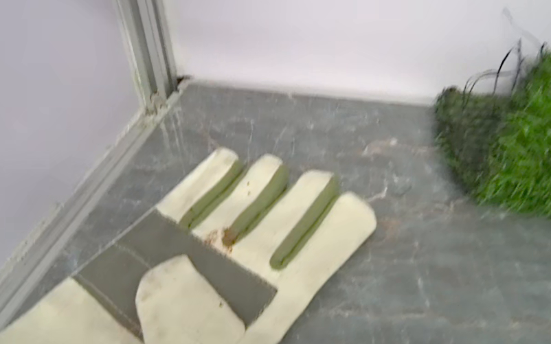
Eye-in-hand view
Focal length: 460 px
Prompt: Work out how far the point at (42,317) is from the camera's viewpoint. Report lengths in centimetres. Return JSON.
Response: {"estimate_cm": 27.8}

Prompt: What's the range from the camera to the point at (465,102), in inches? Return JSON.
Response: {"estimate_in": 15.6}

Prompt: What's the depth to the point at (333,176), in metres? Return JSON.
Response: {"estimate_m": 0.345}

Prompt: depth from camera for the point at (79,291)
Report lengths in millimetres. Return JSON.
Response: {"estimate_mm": 291}

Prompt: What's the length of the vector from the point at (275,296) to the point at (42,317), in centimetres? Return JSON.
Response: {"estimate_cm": 14.1}

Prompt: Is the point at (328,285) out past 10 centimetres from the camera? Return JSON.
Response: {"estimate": true}

